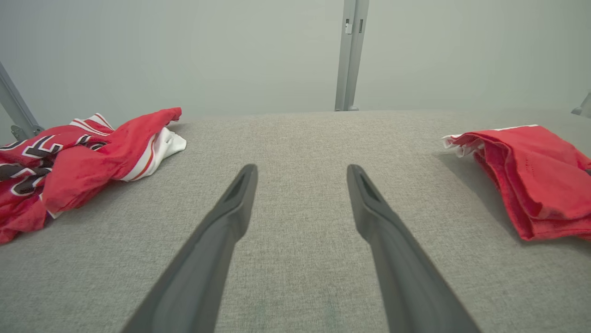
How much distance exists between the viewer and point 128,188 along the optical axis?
253 millimetres

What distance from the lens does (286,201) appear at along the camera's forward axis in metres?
0.232

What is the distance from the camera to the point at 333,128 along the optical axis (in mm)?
365

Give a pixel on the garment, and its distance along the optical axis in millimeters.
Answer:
(540,175), 191 millimeters

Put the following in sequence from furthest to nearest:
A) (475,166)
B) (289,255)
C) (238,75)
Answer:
(238,75) → (475,166) → (289,255)

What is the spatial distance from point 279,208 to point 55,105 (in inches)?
34.93

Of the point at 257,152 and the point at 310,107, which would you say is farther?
the point at 310,107

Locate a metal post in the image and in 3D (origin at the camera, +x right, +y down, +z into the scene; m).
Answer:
[351,55], at (0.170, -0.315, 0.680)

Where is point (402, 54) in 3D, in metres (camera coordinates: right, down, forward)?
(0.333, -0.325, 0.688)

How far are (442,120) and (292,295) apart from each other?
0.391m

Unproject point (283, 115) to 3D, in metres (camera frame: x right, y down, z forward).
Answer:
(-0.022, -0.082, 0.423)

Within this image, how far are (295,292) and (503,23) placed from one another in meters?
0.943

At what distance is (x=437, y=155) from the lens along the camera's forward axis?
295 mm

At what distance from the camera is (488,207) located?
22.3 centimetres

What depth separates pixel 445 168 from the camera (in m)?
0.274

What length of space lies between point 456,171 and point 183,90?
0.720m

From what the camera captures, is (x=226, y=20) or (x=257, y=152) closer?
(x=257, y=152)

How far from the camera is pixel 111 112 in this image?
0.702 m

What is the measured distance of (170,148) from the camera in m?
0.302
